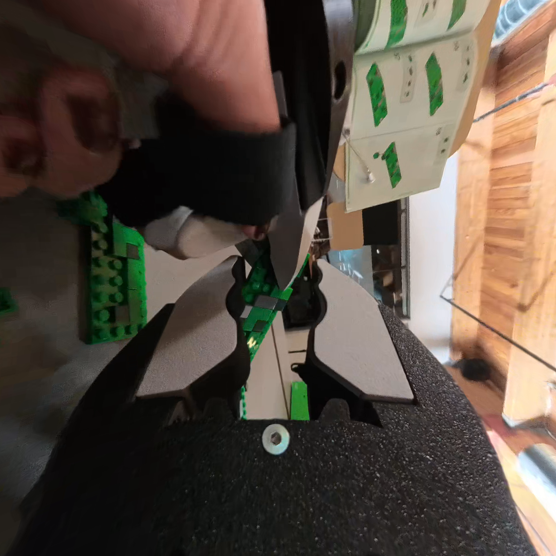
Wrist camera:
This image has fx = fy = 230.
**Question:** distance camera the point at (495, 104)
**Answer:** Approximately 3017 millimeters

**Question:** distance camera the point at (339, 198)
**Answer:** Approximately 3317 millimeters

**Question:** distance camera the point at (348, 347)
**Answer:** Approximately 74 millimeters

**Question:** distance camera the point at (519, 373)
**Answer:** Approximately 2802 millimeters

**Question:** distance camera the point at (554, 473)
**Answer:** Approximately 1976 millimeters

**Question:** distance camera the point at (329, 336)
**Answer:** Approximately 78 millimeters

